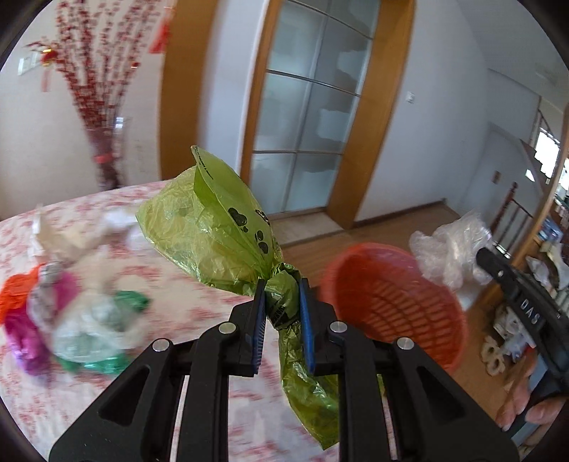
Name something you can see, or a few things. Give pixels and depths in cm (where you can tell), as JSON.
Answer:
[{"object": "basket", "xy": [391, 302], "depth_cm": 43.8}, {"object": "red-flowered cloth", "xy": [252, 408], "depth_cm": 14.5}, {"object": "clear bag", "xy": [448, 245]}]

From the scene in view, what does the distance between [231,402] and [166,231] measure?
15.6 cm

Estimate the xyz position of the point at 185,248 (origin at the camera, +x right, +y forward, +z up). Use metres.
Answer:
(-0.055, 0.113, -0.010)

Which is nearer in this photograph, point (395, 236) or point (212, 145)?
point (212, 145)

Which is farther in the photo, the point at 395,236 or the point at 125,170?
the point at 395,236

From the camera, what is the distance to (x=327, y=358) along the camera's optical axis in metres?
0.064

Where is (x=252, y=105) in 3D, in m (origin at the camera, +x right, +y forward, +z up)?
(-0.130, 0.794, 0.521)

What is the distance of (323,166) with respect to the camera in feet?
5.400

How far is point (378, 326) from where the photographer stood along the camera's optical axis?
46.9cm

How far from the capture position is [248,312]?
8.7 centimetres

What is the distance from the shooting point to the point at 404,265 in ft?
1.293

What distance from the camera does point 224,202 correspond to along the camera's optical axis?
0.111 metres

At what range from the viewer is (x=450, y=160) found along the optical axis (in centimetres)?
228.2

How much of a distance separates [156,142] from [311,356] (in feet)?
2.926

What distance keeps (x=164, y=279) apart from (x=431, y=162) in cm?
266.7

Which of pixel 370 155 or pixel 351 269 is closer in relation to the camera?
pixel 351 269

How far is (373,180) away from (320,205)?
1.758ft

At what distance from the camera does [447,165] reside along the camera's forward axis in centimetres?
231.7
